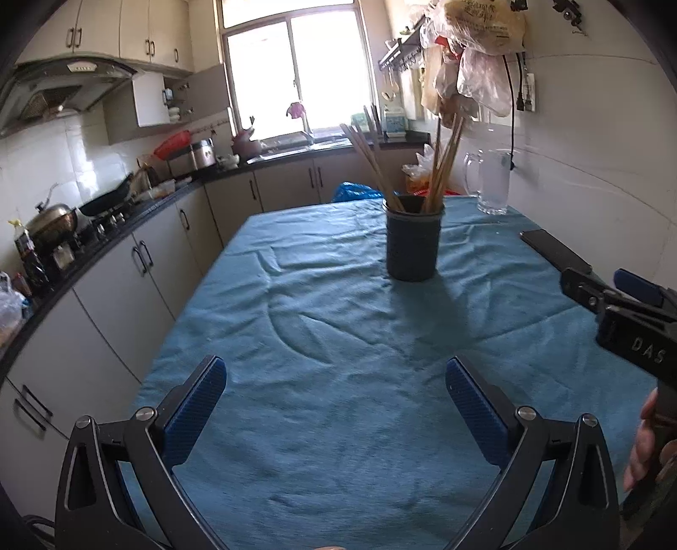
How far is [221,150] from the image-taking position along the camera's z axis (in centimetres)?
176.8

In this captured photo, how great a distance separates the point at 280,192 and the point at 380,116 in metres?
0.967

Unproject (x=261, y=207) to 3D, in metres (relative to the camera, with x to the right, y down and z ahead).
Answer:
(-0.472, -0.470, 1.549)

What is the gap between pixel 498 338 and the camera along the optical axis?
0.241 meters

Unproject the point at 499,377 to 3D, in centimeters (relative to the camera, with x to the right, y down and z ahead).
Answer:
(15.6, 9.2, 20.2)

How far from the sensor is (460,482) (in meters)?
0.131

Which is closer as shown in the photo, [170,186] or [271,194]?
[170,186]

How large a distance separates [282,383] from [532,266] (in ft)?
1.338

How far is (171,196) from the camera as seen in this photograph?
110.1 cm

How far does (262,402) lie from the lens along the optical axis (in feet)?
0.716

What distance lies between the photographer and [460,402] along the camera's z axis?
9.1 centimetres

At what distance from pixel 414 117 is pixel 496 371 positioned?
1.679 m

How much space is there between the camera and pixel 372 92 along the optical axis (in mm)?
1601

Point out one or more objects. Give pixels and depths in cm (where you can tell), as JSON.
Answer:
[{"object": "kitchen counter", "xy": [110, 240]}, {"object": "blue tablecloth", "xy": [317, 339], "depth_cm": 28.1}, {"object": "dark round utensil holder", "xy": [413, 243], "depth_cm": 31.5}]

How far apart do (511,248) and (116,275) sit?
1.183 meters

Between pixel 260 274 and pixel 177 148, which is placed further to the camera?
pixel 177 148

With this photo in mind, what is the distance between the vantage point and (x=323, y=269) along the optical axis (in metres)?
0.401

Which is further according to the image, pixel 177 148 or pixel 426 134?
pixel 177 148
